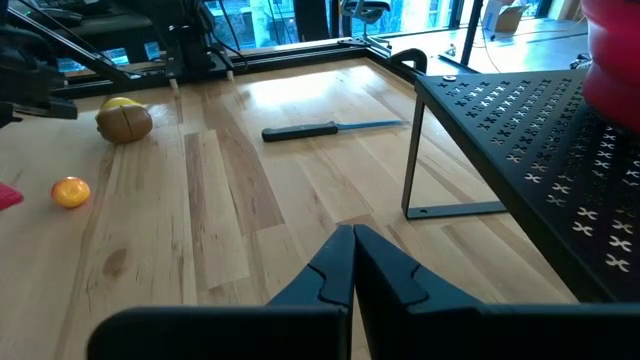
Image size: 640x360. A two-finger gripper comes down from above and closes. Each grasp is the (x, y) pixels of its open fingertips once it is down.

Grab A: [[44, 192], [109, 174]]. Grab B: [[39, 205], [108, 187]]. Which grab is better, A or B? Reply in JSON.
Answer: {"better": "B", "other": "misses"}

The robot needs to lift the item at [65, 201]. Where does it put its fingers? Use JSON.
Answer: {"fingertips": [[34, 213], [112, 187]]}

